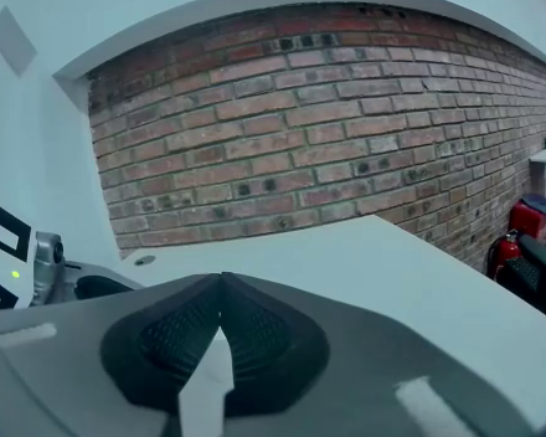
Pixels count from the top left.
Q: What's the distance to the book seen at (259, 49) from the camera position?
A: No book in this image.
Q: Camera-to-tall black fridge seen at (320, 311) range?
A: No tall black fridge visible.
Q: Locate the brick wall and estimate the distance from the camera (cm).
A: (323, 119), 50.8 centimetres
